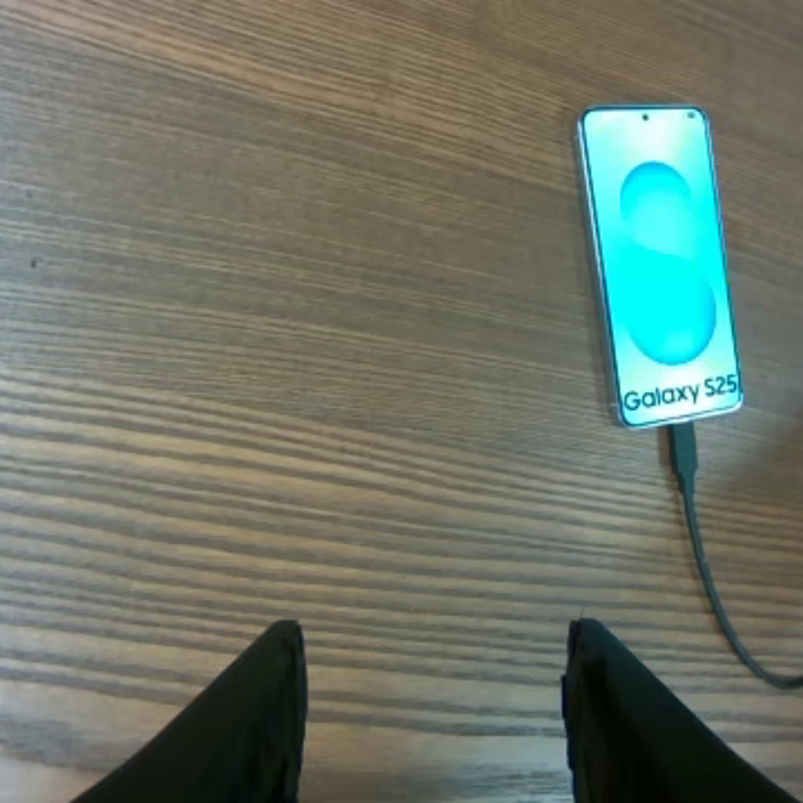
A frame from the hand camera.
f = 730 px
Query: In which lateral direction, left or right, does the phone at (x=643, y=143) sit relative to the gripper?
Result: Right.
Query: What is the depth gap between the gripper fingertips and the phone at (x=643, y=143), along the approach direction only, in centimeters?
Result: 27.8 centimeters.
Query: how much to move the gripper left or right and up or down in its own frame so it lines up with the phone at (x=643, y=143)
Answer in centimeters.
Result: Right 9.2 centimeters and up 3.4 centimeters.
